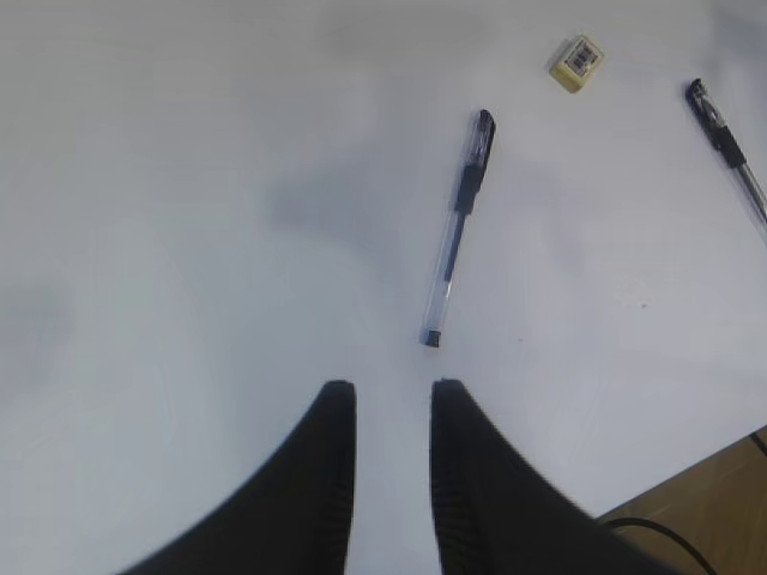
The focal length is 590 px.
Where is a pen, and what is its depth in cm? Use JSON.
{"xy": [481, 144], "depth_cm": 35.7}
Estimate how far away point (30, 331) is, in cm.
27.9
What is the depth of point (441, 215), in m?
0.35
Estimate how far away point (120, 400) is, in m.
0.28
